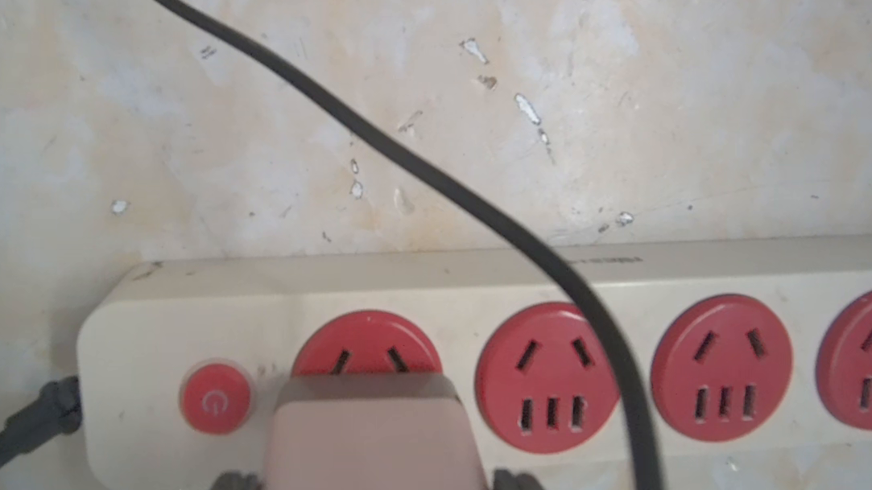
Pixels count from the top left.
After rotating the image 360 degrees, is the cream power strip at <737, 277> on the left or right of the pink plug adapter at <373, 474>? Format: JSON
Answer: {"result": "right"}
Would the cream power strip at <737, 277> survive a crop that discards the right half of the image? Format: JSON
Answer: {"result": "no"}
